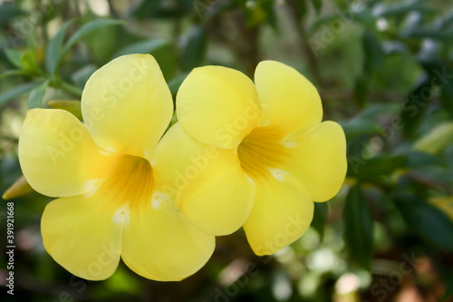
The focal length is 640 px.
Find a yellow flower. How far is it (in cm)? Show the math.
Location: (111, 178)
Edges: (90, 78), (139, 274)
Span in the image = √((139 − 90)² + (274 − 78)²) = 202 px
Real span ≈ 7.9 cm
Distance = focal length × real span ÷ span in the image = 640 × 7.9 ÷ 202 = 25.0 cm
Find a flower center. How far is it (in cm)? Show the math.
Location: (128, 182)
Edges: (113, 204), (143, 159)
Span in the image = √((143 − 113)² + (204 − 159)²) = 54 px
Real span ≈ 2.3 cm
Distance = focal length × real span ÷ span in the image = 640 × 2.3 ÷ 54 = 27.3 cm
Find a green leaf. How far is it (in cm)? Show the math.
Location: (358, 228)
Edges: (353, 186), (363, 267)
Span in the image = √((363 − 353)² + (267 − 186)²) = 82 px
Real span ≈ 4.6 cm
Distance = focal length × real span ÷ span in the image = 640 × 4.6 ÷ 82 = 35.9 cm
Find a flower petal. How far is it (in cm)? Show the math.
Location: (204, 182)
Edges: (161, 140), (243, 223)
Span in the image = √((243 − 161)² + (223 − 140)²) = 117 px
Real span ≈ 4.4 cm
Distance = focal length × real span ÷ span in the image = 640 × 4.4 ÷ 117 = 24.1 cm
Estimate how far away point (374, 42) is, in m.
0.400
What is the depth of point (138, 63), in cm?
24.0
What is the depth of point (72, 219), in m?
0.256
